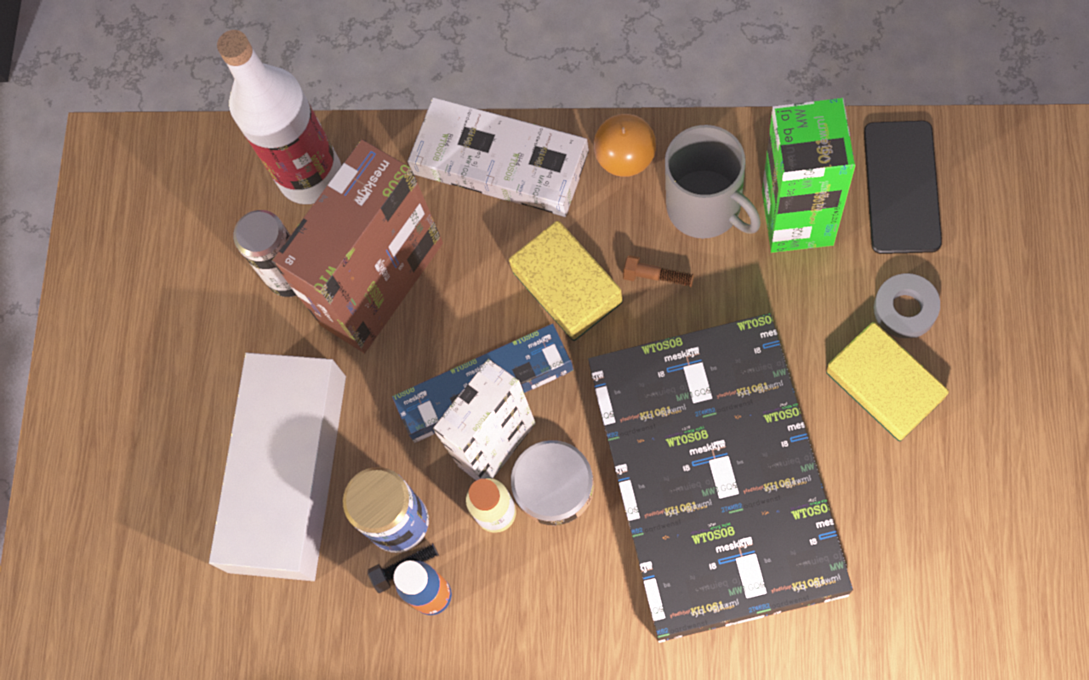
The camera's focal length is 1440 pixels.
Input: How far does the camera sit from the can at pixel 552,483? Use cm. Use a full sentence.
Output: The can at pixel 552,483 has a depth from the camera of 149cm.
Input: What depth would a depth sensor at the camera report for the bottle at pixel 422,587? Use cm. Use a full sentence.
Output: The bottle at pixel 422,587 lies at roughly 139cm from the camera.
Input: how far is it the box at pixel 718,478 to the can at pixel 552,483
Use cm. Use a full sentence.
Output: The real-world distance between the box at pixel 718,478 and the can at pixel 552,483 is approximately 17cm.
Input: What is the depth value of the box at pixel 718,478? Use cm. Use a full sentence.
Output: From where the picture was taken, the box at pixel 718,478 is about 146cm away.
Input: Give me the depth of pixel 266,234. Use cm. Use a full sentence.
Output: Pixel 266,234 sits 150cm from the camera.
